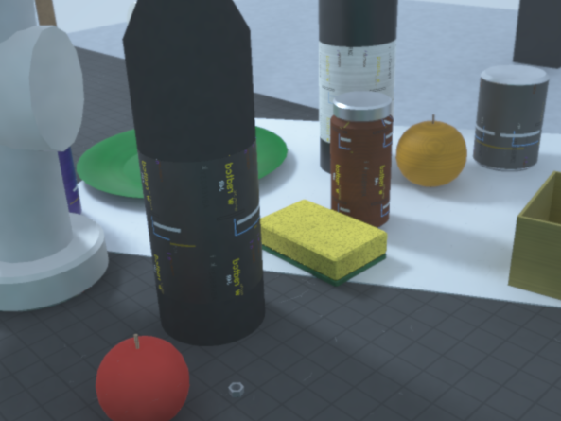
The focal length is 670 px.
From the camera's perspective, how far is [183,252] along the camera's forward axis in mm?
487

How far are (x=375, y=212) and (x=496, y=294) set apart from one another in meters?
0.146

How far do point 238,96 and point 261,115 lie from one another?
58.4cm

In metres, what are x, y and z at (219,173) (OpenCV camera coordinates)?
(-0.042, -0.026, 0.463)

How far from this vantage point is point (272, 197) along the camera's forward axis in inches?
30.01

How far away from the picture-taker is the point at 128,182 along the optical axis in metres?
0.798

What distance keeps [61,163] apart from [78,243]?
0.119m

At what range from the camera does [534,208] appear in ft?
1.948

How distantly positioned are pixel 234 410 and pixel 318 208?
0.260 m

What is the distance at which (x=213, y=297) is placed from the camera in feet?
1.651

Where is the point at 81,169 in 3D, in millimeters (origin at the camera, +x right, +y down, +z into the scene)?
(-245, -50, 817)

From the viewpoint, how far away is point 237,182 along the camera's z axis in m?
0.475

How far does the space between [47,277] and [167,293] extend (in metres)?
0.121

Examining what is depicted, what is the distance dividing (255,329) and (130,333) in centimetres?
10.2

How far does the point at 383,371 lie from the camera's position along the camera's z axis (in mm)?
491

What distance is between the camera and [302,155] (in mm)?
874

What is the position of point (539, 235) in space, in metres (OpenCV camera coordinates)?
(0.209, 0.020, 0.552)

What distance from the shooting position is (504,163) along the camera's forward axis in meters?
0.795
